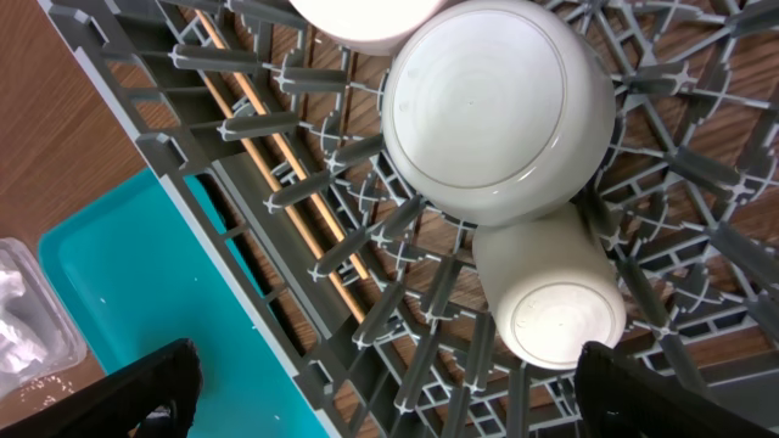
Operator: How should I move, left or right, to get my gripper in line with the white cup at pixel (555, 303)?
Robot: right
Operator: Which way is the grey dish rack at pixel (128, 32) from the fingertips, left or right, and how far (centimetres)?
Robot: left 19
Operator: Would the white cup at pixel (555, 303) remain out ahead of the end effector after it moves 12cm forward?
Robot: No
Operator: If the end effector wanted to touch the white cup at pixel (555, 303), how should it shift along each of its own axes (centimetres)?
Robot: right 7, down 4, forward 7
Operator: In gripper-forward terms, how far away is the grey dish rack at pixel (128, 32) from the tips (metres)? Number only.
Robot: 0.24
